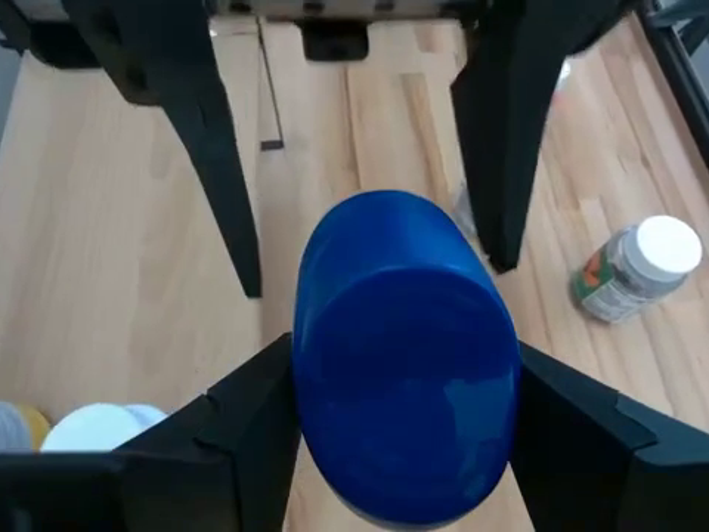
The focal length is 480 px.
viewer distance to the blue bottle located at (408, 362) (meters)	0.079
